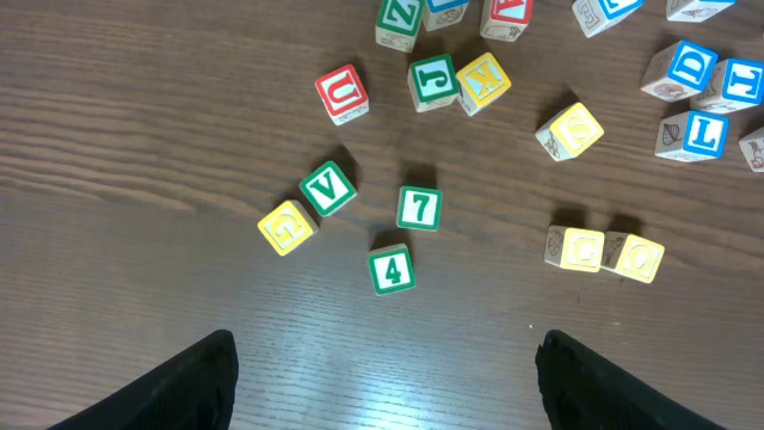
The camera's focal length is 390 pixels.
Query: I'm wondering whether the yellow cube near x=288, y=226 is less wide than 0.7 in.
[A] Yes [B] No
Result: B
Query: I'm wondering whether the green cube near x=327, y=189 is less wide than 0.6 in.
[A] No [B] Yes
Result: A
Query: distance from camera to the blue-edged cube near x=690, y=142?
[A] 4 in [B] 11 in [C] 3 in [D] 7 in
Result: B
